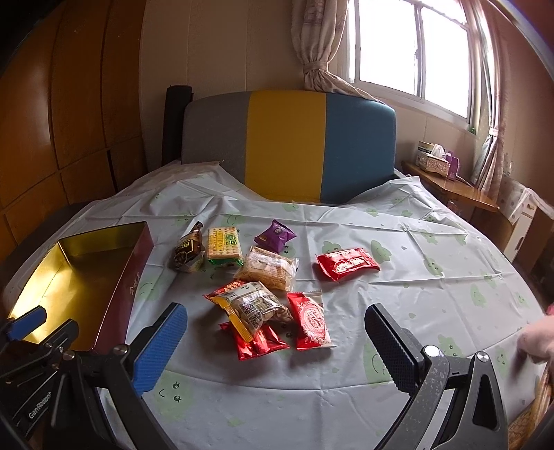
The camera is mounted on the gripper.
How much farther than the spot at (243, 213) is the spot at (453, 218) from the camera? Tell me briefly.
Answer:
Around 8.0 centimetres, I think.
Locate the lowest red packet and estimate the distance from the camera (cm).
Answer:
(262, 341), 20.1 centimetres
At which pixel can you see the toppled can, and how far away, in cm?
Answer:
This image doesn't seem to have a toppled can in it.
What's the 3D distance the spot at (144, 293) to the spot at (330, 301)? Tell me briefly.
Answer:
It's about 27.2 centimetres.
